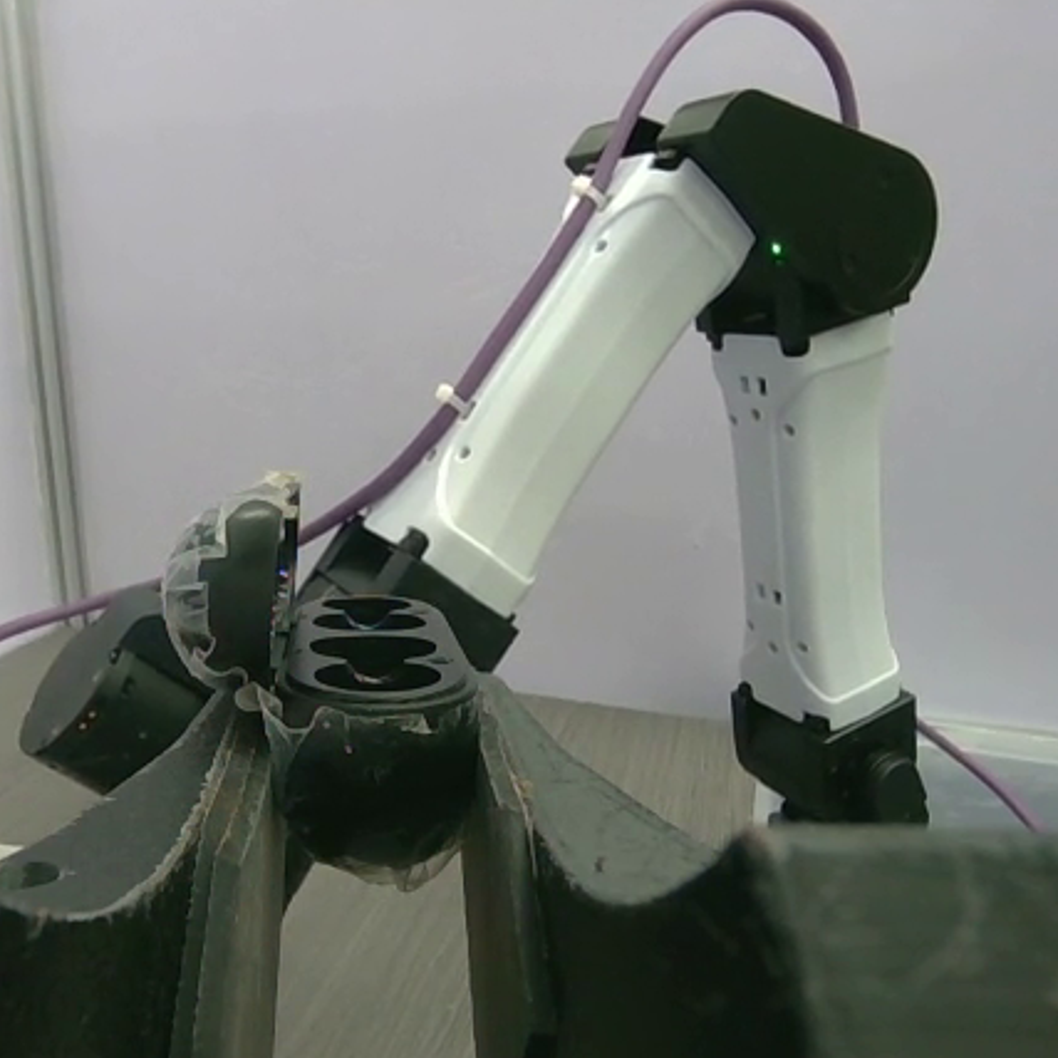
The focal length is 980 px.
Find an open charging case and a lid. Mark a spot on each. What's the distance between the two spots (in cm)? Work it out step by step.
Open charging case: at (377, 645), depth ≈ 13.1 cm
Lid: at (234, 593), depth ≈ 12.1 cm
Offset in the image plane ≈ 1.9 cm
Depth offset = 13.1 - 12.1 = 1.0 cm
Total distance = √(offset in the image plane² + depth offset²) = √(1.9² + 1.0²) = 2.1 cm
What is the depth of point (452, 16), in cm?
77.3
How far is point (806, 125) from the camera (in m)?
0.350
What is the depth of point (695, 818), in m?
0.654
